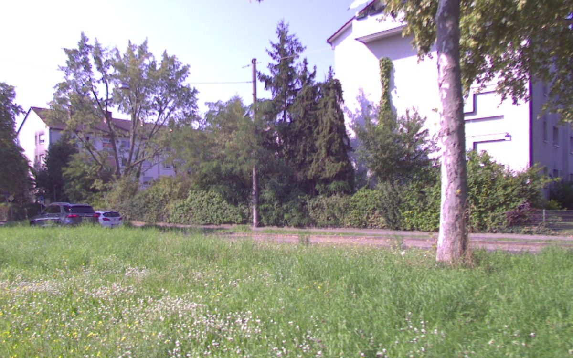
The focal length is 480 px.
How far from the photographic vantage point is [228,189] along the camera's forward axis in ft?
112

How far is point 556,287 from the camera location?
5319 mm

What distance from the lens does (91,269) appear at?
775cm

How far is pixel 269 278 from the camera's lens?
728 centimetres

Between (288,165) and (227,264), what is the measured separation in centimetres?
2237

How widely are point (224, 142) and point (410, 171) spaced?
1329 centimetres

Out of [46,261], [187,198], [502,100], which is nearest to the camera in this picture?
[46,261]

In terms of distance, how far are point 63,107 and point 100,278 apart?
4539 centimetres

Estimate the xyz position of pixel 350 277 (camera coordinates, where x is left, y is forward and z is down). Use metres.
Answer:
(-0.80, 6.02, 1.20)

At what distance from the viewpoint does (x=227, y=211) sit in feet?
111

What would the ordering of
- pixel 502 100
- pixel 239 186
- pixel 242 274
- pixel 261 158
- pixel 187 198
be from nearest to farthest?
pixel 242 274 → pixel 502 100 → pixel 261 158 → pixel 239 186 → pixel 187 198

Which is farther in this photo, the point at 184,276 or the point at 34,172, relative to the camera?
the point at 34,172

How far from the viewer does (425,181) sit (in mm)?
25830

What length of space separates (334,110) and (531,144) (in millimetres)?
11027

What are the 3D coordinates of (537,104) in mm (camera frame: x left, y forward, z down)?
(-14640, 29593, -4196)

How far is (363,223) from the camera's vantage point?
27.6 meters

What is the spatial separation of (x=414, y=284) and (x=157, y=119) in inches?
1673

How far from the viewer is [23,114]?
6098 cm

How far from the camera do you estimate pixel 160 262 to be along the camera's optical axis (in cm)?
839

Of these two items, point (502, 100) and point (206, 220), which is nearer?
point (502, 100)

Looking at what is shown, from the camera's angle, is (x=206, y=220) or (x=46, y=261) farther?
(x=206, y=220)

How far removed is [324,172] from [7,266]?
82.6ft

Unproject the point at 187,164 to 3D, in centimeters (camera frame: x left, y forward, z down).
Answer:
(712, 3378, -99)
